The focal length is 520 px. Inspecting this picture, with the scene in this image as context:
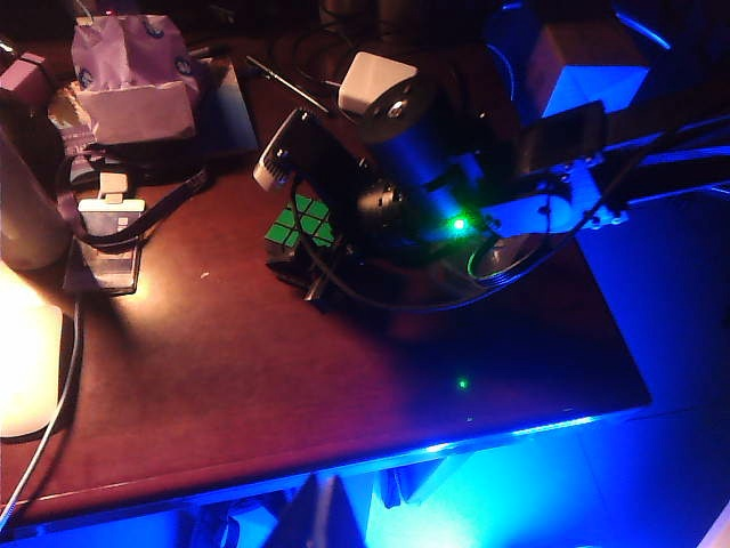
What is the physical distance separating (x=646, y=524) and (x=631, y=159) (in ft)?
3.804

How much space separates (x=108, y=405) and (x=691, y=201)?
1.787 meters

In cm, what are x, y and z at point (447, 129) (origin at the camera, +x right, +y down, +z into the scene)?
(4.3, -8.6, 30.4)

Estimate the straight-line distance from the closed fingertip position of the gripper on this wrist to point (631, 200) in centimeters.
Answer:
27.0

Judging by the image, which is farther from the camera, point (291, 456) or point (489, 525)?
point (489, 525)

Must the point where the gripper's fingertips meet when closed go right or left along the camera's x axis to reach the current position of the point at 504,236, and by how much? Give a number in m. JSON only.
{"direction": "right", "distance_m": 0.095}

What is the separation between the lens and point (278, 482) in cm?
42.2

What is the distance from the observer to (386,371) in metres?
0.457

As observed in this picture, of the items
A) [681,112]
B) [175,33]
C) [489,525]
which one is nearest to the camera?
[681,112]

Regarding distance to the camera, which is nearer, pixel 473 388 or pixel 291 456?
pixel 291 456

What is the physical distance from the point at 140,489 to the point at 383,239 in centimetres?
26.7

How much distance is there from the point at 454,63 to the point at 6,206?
0.526m

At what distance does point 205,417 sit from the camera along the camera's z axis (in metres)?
0.427

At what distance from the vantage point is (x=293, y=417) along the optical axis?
43.2cm

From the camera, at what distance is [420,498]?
1060 mm

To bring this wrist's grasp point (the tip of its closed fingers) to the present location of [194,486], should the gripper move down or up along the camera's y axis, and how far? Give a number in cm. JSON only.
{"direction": "down", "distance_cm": 12.6}

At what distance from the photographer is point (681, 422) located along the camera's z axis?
1278 mm

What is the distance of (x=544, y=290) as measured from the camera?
50.9 cm

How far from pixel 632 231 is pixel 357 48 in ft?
4.026

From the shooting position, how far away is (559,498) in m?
1.165

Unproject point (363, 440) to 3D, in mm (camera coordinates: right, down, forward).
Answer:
(-9, 135, 426)

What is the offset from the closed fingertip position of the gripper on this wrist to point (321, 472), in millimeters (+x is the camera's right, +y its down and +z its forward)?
(-34, 121, 325)

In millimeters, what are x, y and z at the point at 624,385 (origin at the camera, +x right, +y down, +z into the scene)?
(222, 97, 462)

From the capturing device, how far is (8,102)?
52.4 centimetres

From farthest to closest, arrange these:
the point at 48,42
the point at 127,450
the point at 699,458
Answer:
the point at 699,458, the point at 48,42, the point at 127,450

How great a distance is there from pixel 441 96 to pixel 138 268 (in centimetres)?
33.8

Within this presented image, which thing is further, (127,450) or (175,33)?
(175,33)
